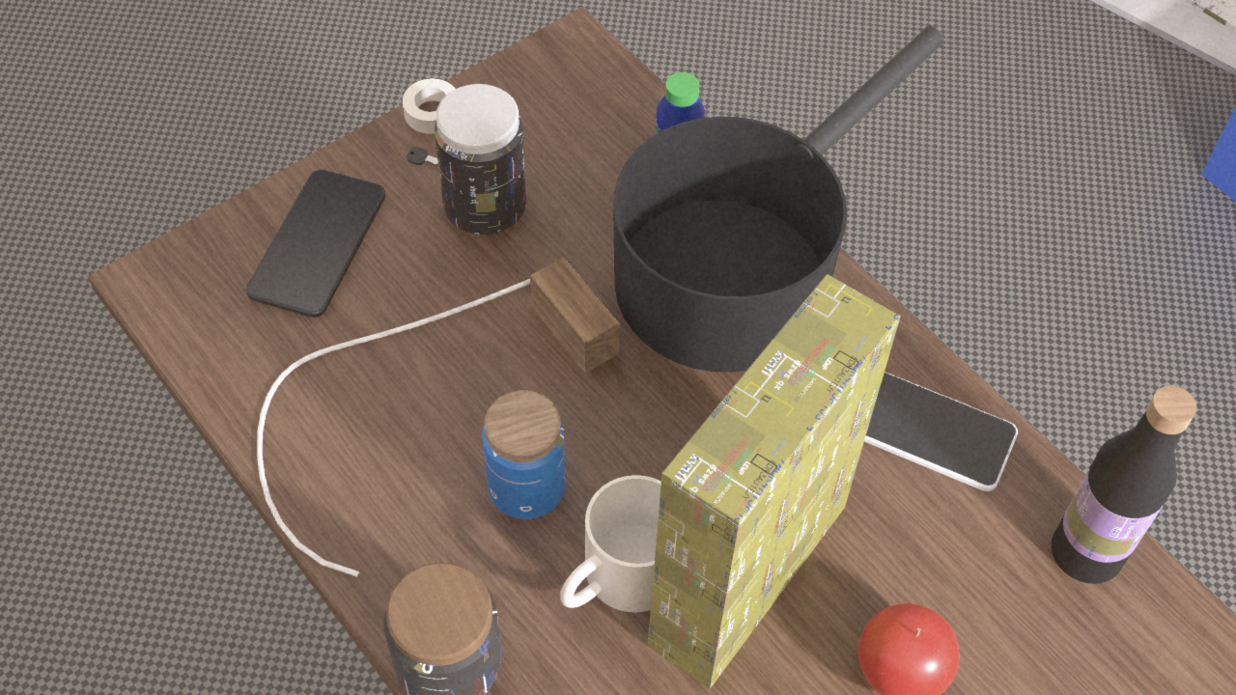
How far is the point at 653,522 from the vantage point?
4.231 ft

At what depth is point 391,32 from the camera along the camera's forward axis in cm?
275.8

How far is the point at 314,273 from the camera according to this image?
143.1 centimetres

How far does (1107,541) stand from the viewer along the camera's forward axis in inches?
48.08

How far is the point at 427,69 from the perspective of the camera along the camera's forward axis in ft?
8.89

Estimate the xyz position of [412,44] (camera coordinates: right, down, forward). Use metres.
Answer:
(-0.357, -0.526, 2.742)

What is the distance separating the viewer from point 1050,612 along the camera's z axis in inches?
49.92

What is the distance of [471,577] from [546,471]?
0.12 metres

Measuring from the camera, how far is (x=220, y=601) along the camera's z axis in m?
2.16

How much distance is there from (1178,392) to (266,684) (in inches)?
53.92

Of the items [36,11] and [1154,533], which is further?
[36,11]

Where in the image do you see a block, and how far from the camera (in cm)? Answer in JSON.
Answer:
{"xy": [575, 315], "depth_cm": 136.2}

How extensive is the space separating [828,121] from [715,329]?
0.22 m

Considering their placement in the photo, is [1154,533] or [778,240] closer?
[778,240]

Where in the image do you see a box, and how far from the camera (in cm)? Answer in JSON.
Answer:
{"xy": [765, 478], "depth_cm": 101.0}

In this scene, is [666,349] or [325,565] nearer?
[325,565]

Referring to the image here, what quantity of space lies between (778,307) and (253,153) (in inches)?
59.29

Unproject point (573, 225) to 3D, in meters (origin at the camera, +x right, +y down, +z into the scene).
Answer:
(-0.042, -0.114, 1.477)

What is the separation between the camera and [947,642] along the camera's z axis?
118.4cm
